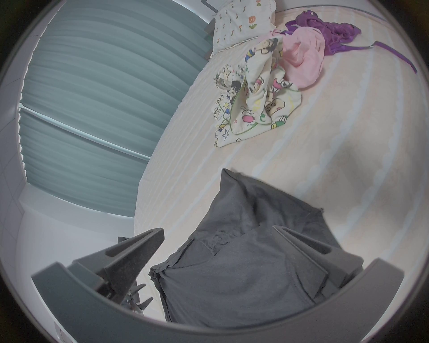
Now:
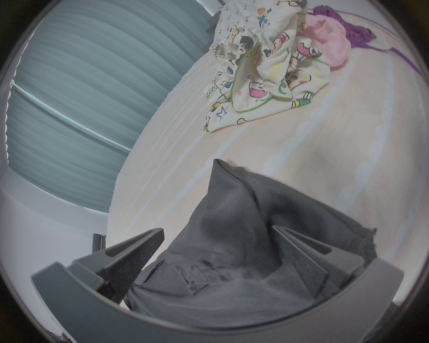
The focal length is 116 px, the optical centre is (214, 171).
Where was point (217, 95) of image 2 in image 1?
[222, 119]
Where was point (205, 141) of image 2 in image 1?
[216, 154]
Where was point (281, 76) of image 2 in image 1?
[260, 110]
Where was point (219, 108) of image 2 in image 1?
[223, 130]
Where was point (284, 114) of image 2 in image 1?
[266, 134]
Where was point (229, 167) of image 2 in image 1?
[231, 173]
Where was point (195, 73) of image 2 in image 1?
[200, 85]
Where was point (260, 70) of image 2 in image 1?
[248, 104]
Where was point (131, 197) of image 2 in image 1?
[158, 198]
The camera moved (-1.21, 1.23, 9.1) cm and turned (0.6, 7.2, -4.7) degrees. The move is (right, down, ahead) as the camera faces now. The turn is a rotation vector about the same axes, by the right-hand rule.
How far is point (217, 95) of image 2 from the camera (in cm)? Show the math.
In image 1: (222, 119)
Lens distortion: too large to triangulate
Estimated depth ≈ 19.7 cm
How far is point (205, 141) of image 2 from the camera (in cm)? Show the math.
In image 1: (216, 154)
Lens distortion: small
Corrected for the turn = (216, 154) rotated by (-0.6, -7.2, 4.7) degrees = (203, 155)
Disparity in y = 155 - 141 = 14 px
Pixels from centre = 155 - 171 = -16 px
Depth = (focal length × move down - pixels from centre × move ahead) / disparity = (116 × 1.23 - (-16) × 9.1) / 14 = (142.68 - (-145.6)) / 14 = 288.28 / 14 = 20.6 cm
